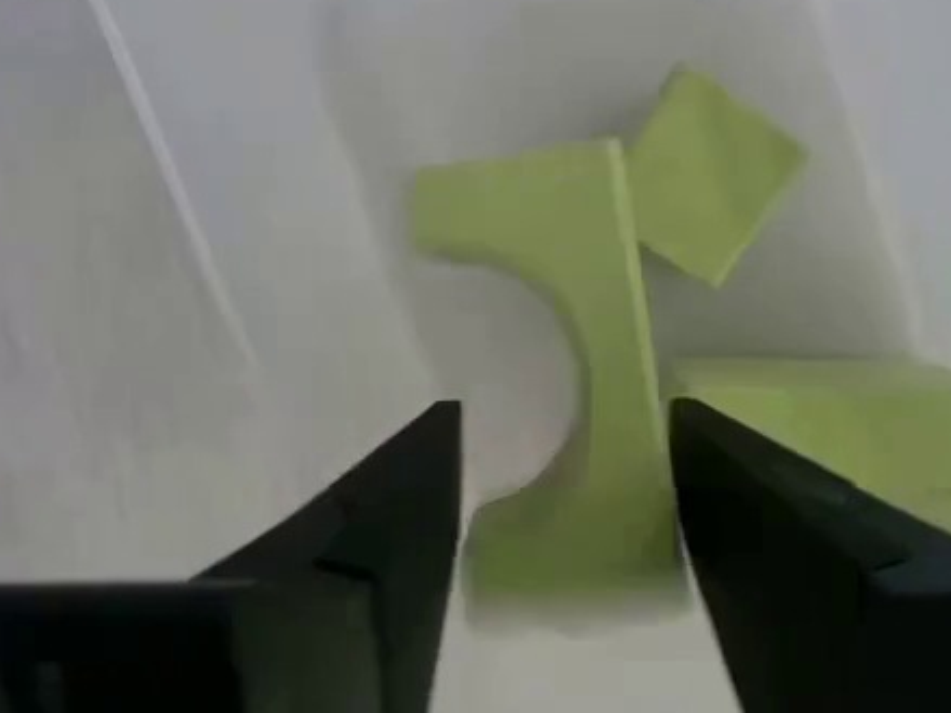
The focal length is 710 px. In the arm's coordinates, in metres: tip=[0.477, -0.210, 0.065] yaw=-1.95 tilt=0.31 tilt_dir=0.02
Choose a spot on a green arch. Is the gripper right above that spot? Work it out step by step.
Green arch: pixel (583, 343)
Spot straight below the gripper: (583, 441)
Gap right in the image ≈ 0.001 m
Gap up in the image ≈ 0.017 m
Image right, in the arm's axes = (cos(yaw), sin(yaw)) = (cos(-1.95), sin(-1.95)) = (-0.370, -0.929)
Image up, in the arm's axes = (-sin(yaw), cos(yaw)) = (0.929, -0.370)
Move = gap right × image right + gap up × image up = 0.001 × (-0.370, -0.929) + 0.017 × (0.929, -0.370) = (0.015, -0.007) m
New position = tip + move = (0.477, -0.210) + (0.015, -0.007) = (0.492, -0.217) m
Distance to move = √(0.015² + (-0.007)²) = 0.017 m
Lined up (within 0.02 m)? 0.017 < 0.02, so yes
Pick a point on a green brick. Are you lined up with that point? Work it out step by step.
Green brick: pixel (845, 443)
Spot straight below the gripper: (583, 441)
Gap right in the image ≈ 0.050 m
Gap up in the image ≈ -0.007 m
Image right, in the arm's axes = (cos(yaw), sin(yaw)) = (cos(-1.95), sin(-1.95)) = (-0.370, -0.929)
Image up, in the arm's axes = (-sin(yaw), cos(yaw)) = (0.929, -0.370)
Move = gap right × image right + gap up × image up = 0.050 × (-0.370, -0.929) + (-0.007) × (0.929, -0.370) = (-0.025, -0.044) m
New position = tip + move = (0.477, -0.210) + (-0.025, -0.044) = (0.452, -0.254) m
Distance to move = √((-0.025)² + (-0.044)²) = 0.051 m
Lined up (within 0.02 m)? 0.051 ≥ 0.02, so no
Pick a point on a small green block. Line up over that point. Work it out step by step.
Small green block: pixel (715, 148)
Spot straight below the gripper: (583, 441)
Gap right in the image ≈ 0.024 m
Gap up in the image ≈ 0.048 m
Image right, in the arm's axes = (cos(yaw), sin(yaw)) = (cos(-1.95), sin(-1.95)) = (-0.370, -0.929)
Image up, in the arm's axes = (-sin(yaw), cos(yaw)) = (0.929, -0.370)
Move = gap right × image right + gap up × image up = 0.024 × (-0.370, -0.929) + 0.048 × (0.929, -0.370) = (0.036, -0.040) m
New position = tip + move = (0.477, -0.210) + (0.036, -0.040) = (0.513, -0.250) m
Distance to move = √(0.036² + (-0.040)²) = 0.054 m
Lined up already (within 0.02 m)? 0.054 ≥ 0.02, so no
